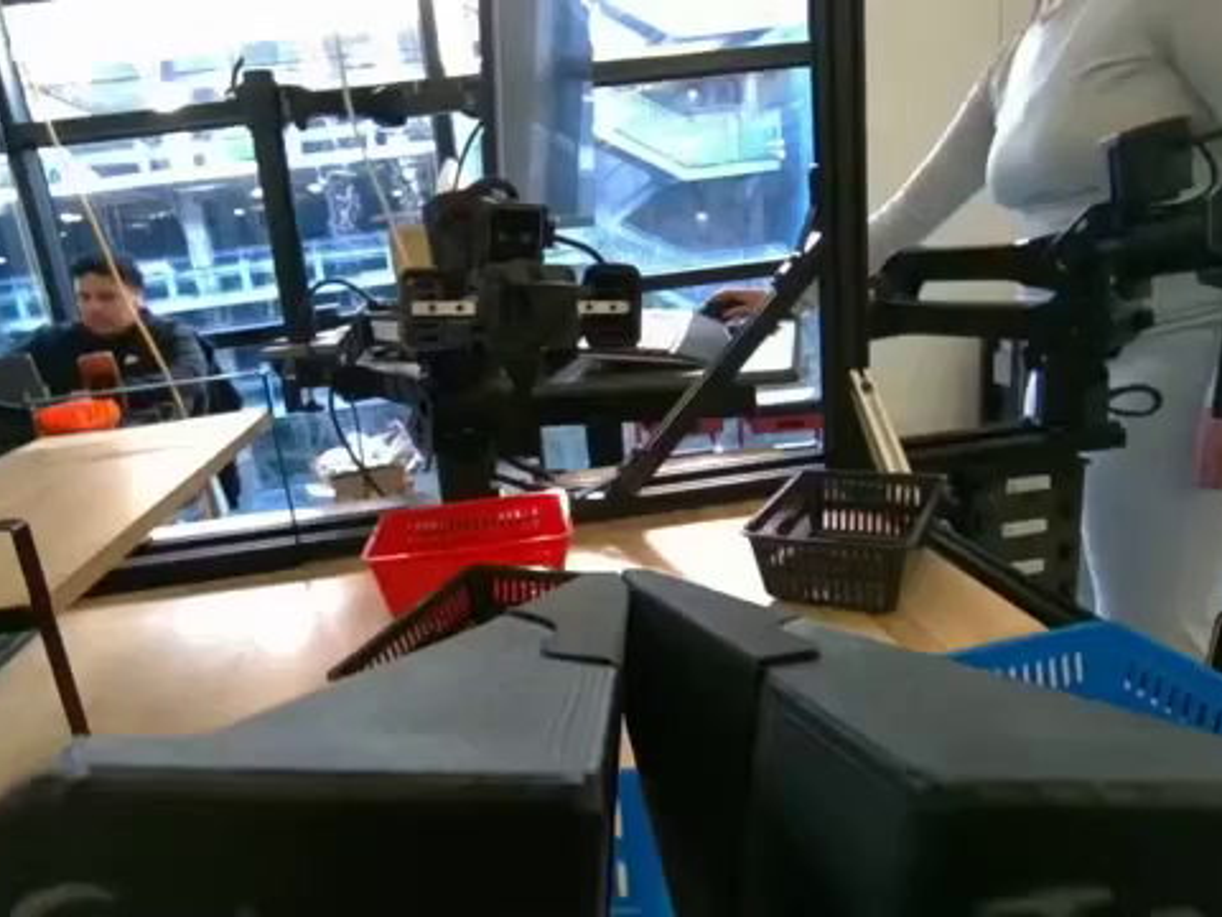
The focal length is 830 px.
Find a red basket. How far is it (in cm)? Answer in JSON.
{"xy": [484, 520], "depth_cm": 69.8}
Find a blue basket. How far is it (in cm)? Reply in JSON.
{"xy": [1090, 661], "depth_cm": 39.4}
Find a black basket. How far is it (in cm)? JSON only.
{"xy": [484, 589], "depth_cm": 57.5}
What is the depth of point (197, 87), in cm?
322.3
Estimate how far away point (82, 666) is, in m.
0.631
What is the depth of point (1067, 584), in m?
0.870
